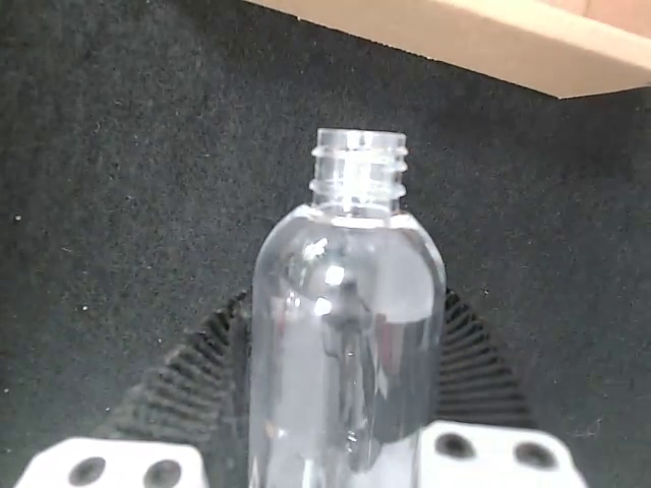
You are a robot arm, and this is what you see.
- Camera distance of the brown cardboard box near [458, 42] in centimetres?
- 14.5 cm
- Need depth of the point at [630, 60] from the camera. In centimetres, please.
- 12.7 cm
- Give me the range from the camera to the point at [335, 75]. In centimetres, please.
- 16.8 cm
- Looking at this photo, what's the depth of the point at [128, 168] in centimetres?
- 16.6 cm
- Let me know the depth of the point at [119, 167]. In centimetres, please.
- 16.6 cm
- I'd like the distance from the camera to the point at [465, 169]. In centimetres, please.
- 18.1 cm
